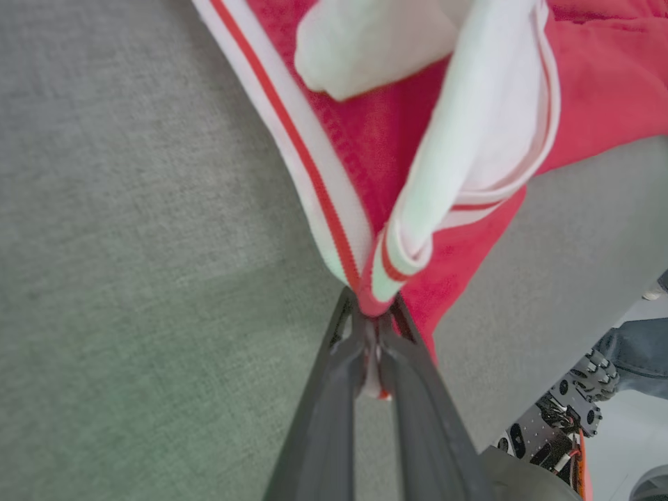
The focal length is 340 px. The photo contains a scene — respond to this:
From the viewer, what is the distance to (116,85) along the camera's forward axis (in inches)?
4.49

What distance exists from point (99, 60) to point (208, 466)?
140 millimetres

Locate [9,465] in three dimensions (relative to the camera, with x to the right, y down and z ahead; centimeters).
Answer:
(-9.5, 6.3, 10.6)

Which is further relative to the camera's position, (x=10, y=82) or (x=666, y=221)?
(x=666, y=221)

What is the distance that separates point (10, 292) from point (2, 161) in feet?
0.125

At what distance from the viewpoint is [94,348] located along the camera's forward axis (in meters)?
0.113

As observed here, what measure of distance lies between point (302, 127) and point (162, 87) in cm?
4.9

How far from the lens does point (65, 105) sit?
0.110m

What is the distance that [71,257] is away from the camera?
11.0 cm

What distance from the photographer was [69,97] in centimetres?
11.0

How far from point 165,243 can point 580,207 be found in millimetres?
228

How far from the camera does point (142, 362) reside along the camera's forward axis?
11.7 cm

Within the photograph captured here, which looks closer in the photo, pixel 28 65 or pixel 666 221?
pixel 28 65

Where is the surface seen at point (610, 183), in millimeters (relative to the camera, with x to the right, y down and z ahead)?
(185, -45, 207)

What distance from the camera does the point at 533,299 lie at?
0.613 feet

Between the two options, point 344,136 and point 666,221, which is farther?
point 666,221

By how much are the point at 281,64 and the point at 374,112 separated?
3.5 cm

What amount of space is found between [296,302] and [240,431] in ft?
0.164

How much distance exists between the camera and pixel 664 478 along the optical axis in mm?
291

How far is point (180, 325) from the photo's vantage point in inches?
4.75

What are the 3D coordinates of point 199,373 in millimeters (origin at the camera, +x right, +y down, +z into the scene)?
(-45, 42, 123)
